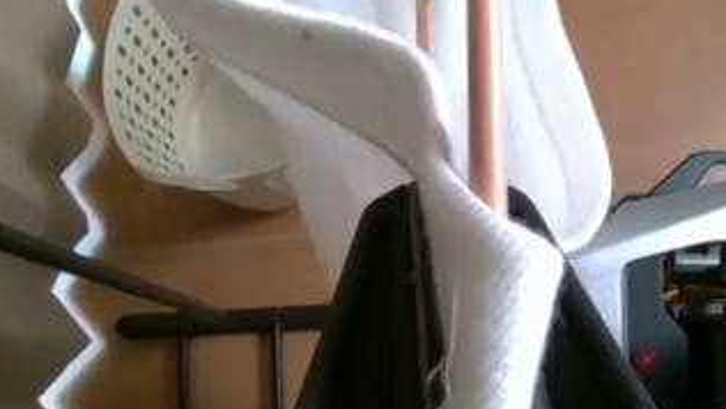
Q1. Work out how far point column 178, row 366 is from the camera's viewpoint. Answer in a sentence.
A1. The camera sees point column 178, row 366 at a depth of 1294mm.

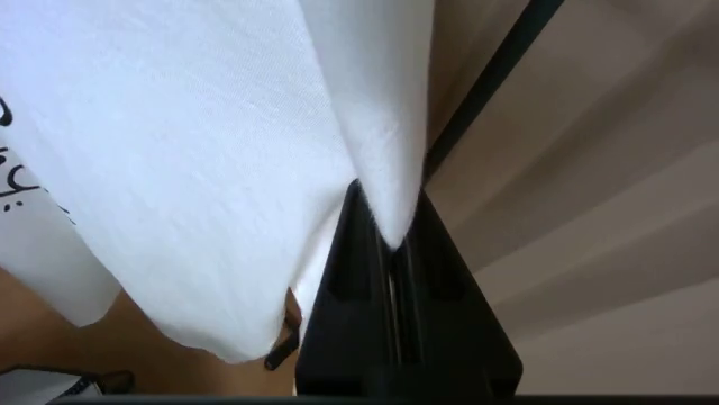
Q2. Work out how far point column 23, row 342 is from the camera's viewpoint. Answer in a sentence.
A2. The camera sees point column 23, row 342 at a depth of 897mm.

